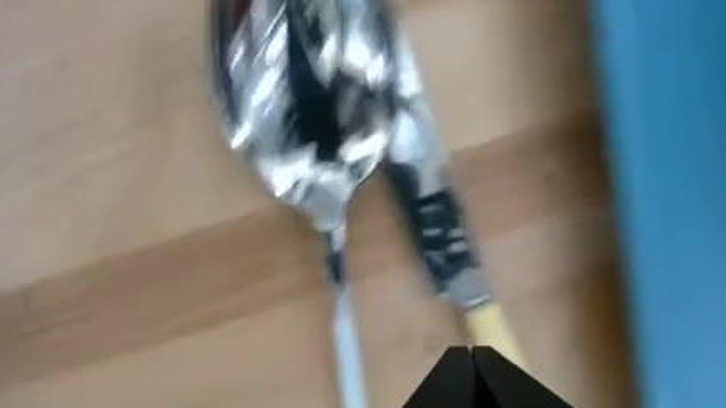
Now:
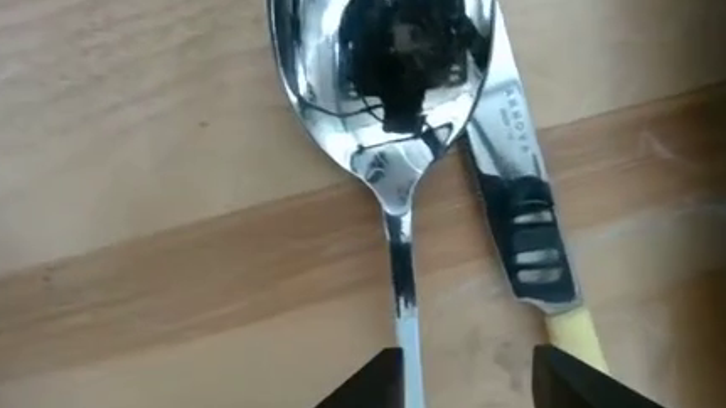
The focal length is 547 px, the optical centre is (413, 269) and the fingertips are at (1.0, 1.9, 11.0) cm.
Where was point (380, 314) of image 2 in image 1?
[317, 316]
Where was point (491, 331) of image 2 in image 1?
[417, 326]
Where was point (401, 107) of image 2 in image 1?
[327, 143]
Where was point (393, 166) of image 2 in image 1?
[322, 193]
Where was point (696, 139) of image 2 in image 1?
[580, 155]
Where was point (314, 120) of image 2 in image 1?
[256, 156]
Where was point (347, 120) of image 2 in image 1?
[284, 155]
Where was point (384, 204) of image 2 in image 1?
[317, 223]
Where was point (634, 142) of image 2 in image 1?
[529, 160]
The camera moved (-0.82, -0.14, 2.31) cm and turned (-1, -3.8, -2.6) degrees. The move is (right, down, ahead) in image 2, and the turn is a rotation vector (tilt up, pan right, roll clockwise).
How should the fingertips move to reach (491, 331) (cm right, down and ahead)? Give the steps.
In image 1: (417, 326)
Lens distortion: small
Without the rotation = (417, 326) rotated by (1, 3.8, 2.6) degrees = (451, 317)
Shift in x = 451 - 491 = -40 px
Pixels from centre = 451 - 413 = 38 px
Depth = (focal length * move right - pixels from centre * move ahead) / shift = (547 * (-0.82) - 38 * 2.31) / (-40) = (-448.54 - 87.78) / (-40) = -536.32 / (-40) = 13.4 cm
Right of the camera = (x - centre x) * depth / focal length = (491 - 413) * 13.4 / 547 = 1.9 cm
Down from the camera = (y - centre y) * depth / focal length = (331 - 269) * 13.4 / 547 = 1.5 cm
Offset = (right, down, depth) - fingertips = (1.9, 1.5, 13.4) - (1.0, 1.9, 11.0) = (0.9, -0.4, 2.4) cm
Between the fingers? no
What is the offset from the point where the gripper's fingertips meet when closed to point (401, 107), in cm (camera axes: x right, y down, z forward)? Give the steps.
In image 1: (327, 143)
Lens distortion: small
Without the rotation = (327, 143) rotated by (1, 3.8, 2.6) degrees = (370, 131)
Shift in x = 370 - 401 = -31 px
Pixels from centre = 370 - 413 = -43 px
Depth = (focal length * move right - pixels from centre * move ahead) / shift = (547 * (-0.82) - (-43) * 2.31) / (-31) = (-448.54 - (-99.33)) / (-31) = -349.21 / (-31) = 11.3 cm
Right of the camera = (x - centre x) * depth / focal length = (401 - 413) * 11.3 / 547 = -0.2 cm
Down from the camera = (y - centre y) * depth / focal length = (107 - 269) * 11.3 / 547 = -3.3 cm
Offset = (right, down, depth) - fingertips = (-0.2, -3.3, 11.3) - (1.0, 1.9, 11.0) = (-1.2, -5.2, 0.3) cm
Between the fingers? no
